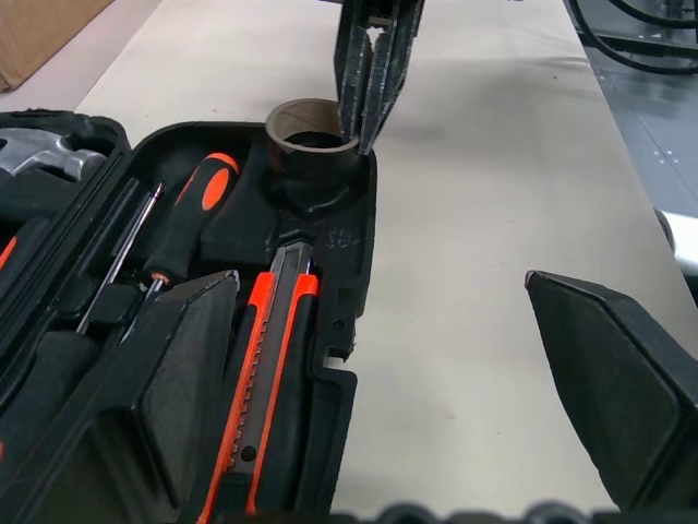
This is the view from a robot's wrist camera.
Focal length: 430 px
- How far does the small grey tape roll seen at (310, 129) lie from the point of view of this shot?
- 23.0cm
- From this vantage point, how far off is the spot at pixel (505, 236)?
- 21.4cm
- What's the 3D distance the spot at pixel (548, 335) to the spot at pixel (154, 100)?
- 31.4cm
